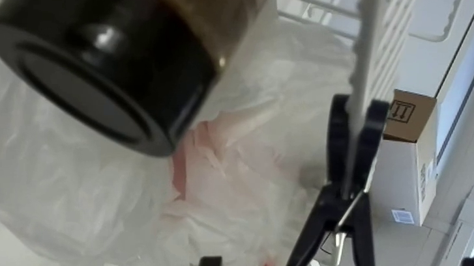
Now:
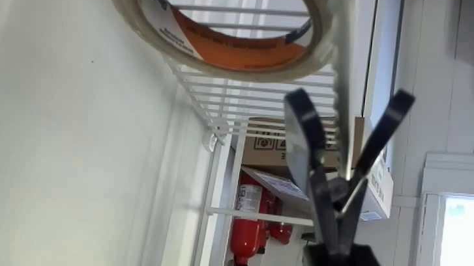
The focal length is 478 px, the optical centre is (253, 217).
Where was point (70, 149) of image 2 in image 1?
out of view
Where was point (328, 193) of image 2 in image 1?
moved
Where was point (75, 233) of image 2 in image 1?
out of view
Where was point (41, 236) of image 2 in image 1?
out of view
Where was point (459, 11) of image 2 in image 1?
out of view
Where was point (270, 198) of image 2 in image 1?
hidden
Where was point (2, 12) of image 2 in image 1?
out of view
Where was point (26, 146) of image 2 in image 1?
out of view
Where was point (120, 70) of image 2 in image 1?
out of view
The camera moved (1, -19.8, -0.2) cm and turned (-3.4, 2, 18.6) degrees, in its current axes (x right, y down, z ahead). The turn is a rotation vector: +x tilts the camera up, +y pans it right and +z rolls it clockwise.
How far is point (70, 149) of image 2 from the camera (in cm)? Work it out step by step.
Match in image 1: out of view, so can't triangulate
Depth by eye ~ 22.6 cm
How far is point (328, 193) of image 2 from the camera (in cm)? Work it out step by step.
Match in image 1: it moved, so can't triangulate
Depth by eye ~ 15.2 cm
